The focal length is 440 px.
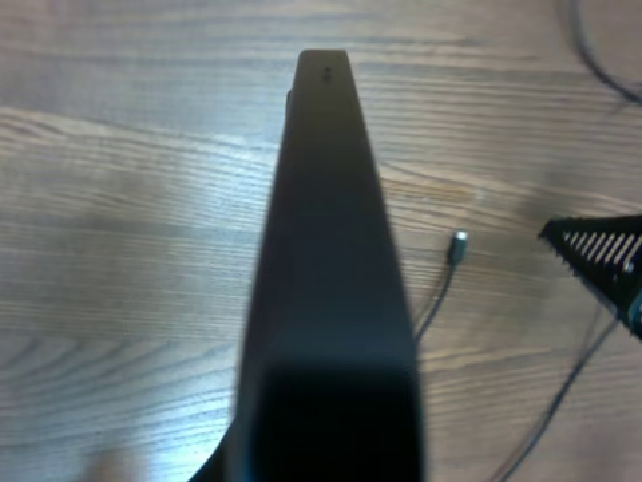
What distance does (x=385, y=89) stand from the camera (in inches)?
14.77

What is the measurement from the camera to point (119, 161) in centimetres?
31.3

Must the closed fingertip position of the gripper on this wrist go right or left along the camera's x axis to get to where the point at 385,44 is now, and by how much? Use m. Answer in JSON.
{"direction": "right", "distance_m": 0.061}

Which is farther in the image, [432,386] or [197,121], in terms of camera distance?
[432,386]

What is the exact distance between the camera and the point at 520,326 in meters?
0.444

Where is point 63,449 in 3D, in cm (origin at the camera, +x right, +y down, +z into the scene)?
(-19.6, 15.8, 31.7)

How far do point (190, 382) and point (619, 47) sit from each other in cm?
52.2

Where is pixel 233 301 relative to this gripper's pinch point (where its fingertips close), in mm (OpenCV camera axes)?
(-65, 15, 254)

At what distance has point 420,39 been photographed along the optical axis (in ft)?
1.253

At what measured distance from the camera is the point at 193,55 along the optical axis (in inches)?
12.69

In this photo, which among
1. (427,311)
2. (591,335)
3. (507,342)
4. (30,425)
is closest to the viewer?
(30,425)

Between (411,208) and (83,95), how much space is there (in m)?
0.277

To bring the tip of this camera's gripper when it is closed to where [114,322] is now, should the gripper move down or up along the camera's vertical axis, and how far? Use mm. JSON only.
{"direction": "down", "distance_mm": 28}

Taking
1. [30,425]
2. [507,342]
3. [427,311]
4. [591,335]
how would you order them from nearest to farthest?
[30,425] → [427,311] → [507,342] → [591,335]

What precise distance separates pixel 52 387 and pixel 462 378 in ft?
1.167

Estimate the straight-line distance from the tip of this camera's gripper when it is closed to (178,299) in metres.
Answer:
0.263

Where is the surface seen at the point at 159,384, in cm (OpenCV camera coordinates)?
(-12.8, 11.4, 33.6)

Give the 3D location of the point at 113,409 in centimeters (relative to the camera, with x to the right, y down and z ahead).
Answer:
(-16.1, 13.0, 32.6)

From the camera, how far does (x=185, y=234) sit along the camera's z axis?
33.3 centimetres

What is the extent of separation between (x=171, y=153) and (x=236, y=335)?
153 mm

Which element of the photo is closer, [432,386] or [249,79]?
[249,79]

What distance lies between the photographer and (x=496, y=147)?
416 mm

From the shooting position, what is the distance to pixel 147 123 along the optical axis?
1.038 ft

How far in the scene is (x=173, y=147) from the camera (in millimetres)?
324

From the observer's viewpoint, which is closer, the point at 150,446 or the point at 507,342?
the point at 150,446

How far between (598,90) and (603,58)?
32 mm

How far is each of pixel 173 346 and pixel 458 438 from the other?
290mm
